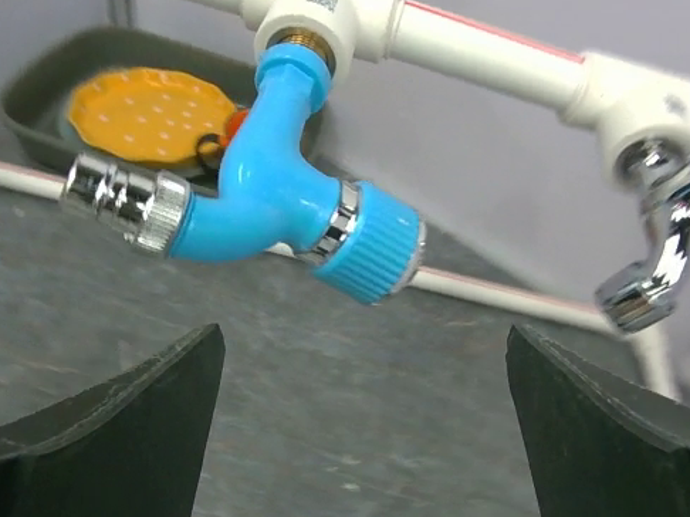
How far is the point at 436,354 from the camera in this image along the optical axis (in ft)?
1.959

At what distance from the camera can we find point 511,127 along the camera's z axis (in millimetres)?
629

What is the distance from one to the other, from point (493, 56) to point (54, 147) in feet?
1.738

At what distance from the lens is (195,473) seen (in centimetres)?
13.1

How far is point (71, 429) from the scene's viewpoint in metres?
0.085

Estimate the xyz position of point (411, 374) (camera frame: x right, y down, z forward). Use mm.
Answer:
(69, 120, 575)

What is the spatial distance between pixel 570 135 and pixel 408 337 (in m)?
0.284

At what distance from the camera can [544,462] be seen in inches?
4.68

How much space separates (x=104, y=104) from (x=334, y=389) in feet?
1.505

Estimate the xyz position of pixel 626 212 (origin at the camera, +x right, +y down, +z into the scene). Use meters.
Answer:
(0.318, -0.052, 0.608)

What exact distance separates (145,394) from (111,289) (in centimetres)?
50.5

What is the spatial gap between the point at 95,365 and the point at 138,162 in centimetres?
23.9

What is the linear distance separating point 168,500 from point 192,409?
0.070 feet

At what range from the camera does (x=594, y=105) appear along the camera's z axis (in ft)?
0.771

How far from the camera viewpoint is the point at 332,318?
0.600m

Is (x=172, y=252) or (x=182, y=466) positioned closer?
(x=182, y=466)

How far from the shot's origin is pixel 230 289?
1.962ft

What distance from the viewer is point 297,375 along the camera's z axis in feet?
1.798

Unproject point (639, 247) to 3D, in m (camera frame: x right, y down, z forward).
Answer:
(0.340, -0.012, 0.620)

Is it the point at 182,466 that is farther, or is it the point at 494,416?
the point at 494,416

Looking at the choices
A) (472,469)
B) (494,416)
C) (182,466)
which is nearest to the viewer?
(182,466)

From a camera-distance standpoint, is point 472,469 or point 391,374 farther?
point 391,374

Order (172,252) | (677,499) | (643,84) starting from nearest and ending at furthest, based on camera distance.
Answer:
1. (677,499)
2. (172,252)
3. (643,84)
